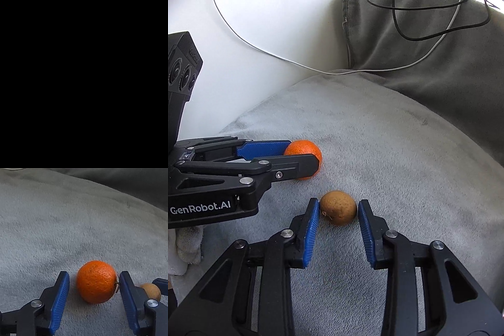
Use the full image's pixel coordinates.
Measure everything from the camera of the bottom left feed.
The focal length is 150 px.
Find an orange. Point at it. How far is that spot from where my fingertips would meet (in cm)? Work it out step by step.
Where the fingertips would meet: at (94, 275), depth ~ 13.1 cm
Orange: at (96, 281), depth ~ 10.8 cm
Ahead = object depth - fingertip depth = 10.8 - 13.1 = -2.3 cm
Right of the fingertips ~ 0.2 cm
Down from the fingertips ~ -0.1 cm
Distance = sqrt(ahead**2 + right**2 + down**2) = sqrt((-2.3)**2 + 0.2**2 + (-0.1)**2) = 2.3 cm
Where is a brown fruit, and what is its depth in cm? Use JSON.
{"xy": [153, 290], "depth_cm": 12.8}
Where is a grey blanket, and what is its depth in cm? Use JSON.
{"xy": [24, 233], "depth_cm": 14.3}
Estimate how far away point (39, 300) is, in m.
0.081
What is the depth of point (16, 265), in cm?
11.9
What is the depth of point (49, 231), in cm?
15.6
